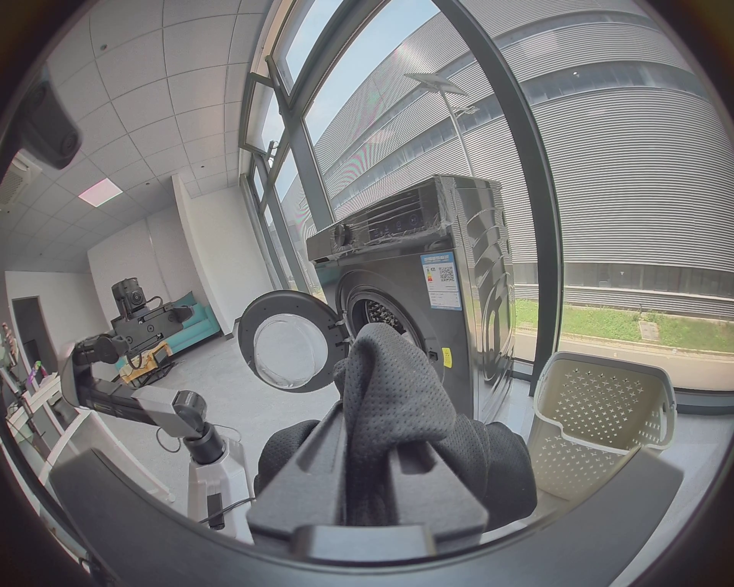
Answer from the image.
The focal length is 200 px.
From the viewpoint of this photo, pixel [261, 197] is 343.6 cm away.
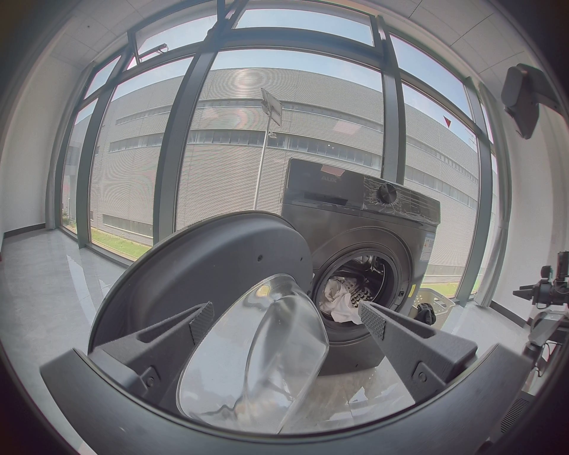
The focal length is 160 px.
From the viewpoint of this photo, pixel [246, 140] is 91.1 cm away.
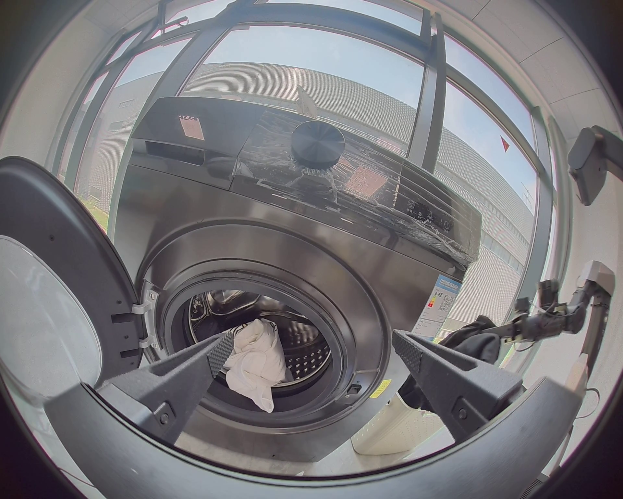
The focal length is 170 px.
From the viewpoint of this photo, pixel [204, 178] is 18.0 cm away.
